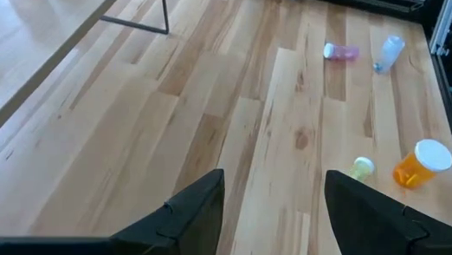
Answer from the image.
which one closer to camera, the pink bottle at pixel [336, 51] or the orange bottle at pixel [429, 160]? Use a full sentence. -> Between the orange bottle at pixel [429, 160] and the pink bottle at pixel [336, 51], the nearer to the camera turns out to be the orange bottle.
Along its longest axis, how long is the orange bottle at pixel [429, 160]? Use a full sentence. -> The estimate for the length of the orange bottle at pixel [429, 160] is 0.077 meters.
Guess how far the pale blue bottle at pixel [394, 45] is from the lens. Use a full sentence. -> Relative to the camera, the pale blue bottle at pixel [394, 45] sits at a depth of 0.483 meters.
